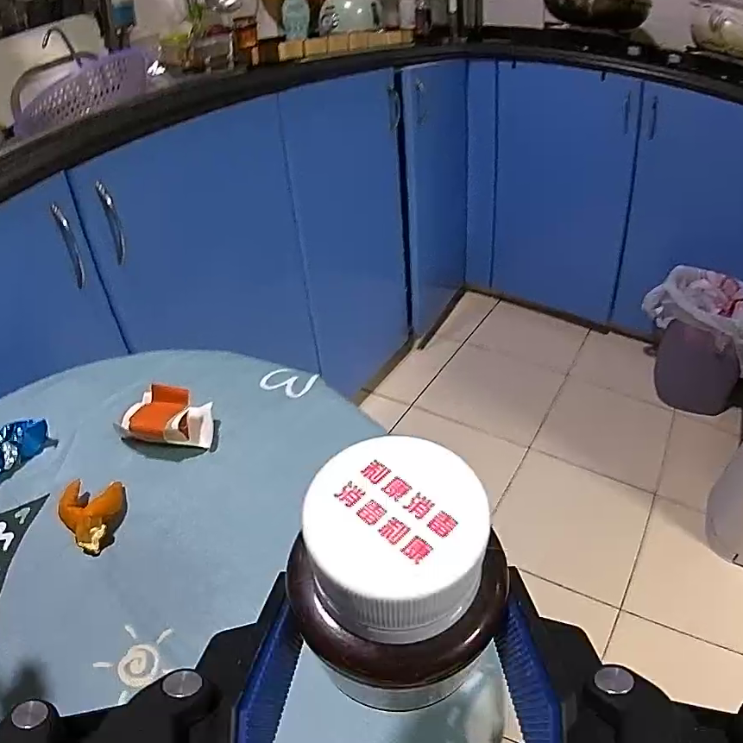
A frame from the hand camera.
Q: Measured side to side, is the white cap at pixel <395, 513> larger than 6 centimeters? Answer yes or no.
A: no
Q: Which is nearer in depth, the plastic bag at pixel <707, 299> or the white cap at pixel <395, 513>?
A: white cap
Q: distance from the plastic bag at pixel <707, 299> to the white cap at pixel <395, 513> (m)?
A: 1.265
